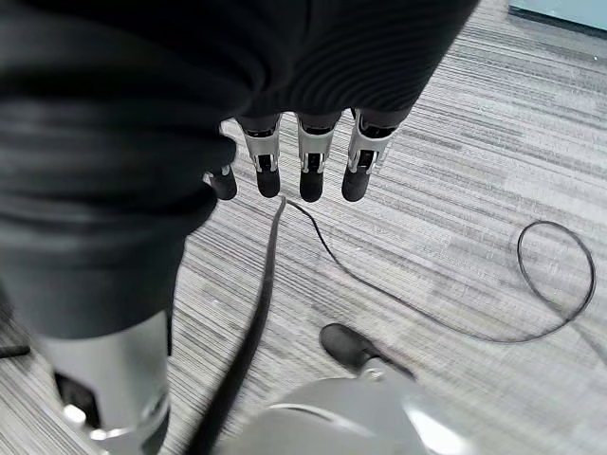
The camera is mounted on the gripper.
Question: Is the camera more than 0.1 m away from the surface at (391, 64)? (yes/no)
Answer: no

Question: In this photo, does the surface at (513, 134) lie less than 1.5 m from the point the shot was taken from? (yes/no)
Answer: yes

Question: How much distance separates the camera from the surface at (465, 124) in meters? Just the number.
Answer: 0.646

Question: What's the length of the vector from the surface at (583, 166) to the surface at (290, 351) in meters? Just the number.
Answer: 0.669

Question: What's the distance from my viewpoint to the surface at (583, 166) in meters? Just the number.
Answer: 0.576

